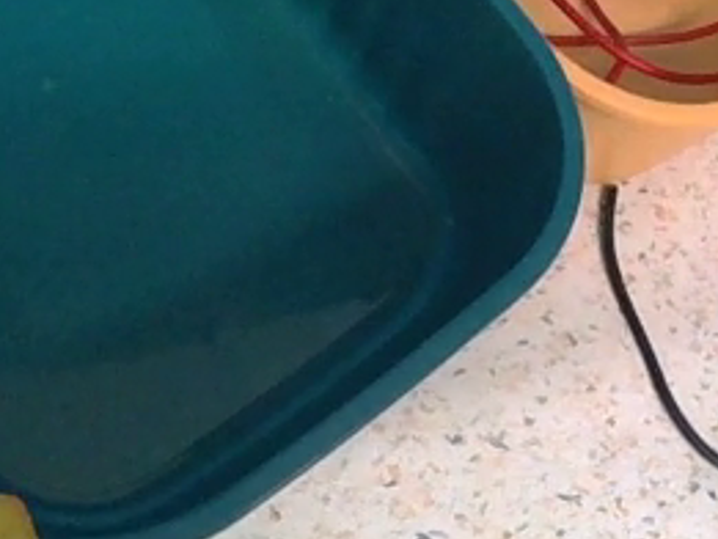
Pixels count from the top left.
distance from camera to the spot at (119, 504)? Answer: 10.0 inches
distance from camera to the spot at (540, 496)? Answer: 10.9 inches
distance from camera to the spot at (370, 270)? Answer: 11.2 inches
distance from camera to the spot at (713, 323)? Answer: 12.1 inches
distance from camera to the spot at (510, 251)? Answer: 10.0 inches
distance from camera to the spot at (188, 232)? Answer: 11.0 inches
